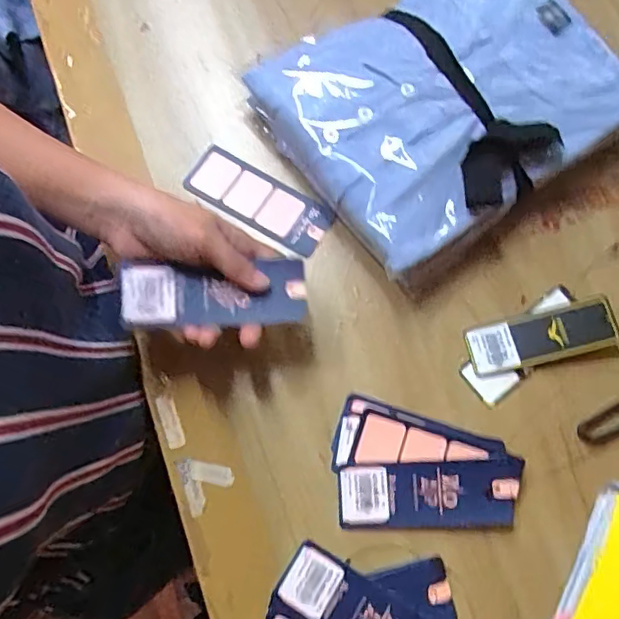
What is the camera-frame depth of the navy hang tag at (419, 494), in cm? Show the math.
Edges: (338, 501), (519, 493)
Physical size across the view ≈ 12.6 cm
Size in pixels = sqrt((519 - 338)^2 + (501 - 493)^2) = 181 px
Focal length ≈ 550 px
Depth = focal length * physical size / size in pixels = 550 * 12.6 / 181 = 38.3 cm
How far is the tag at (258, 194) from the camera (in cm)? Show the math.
Edges: (196, 163), (322, 238)
Physical size across the view ≈ 12.0 cm
Size in pixels = sqrt((322 - 196)^2 + (238 - 163)^2) = 147 px
Depth = focal length * physical size / size in pixels = 550 * 12.0 / 147 = 44.9 cm
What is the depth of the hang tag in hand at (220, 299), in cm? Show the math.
Edges: (121, 296), (304, 290)
Physical size across the view ≈ 12.2 cm
Size in pixels = sqrt((304 - 121)^2 + (296 - 290)^2) = 183 px
Depth = focal length * physical size / size in pixels = 550 * 12.2 / 183 = 36.7 cm
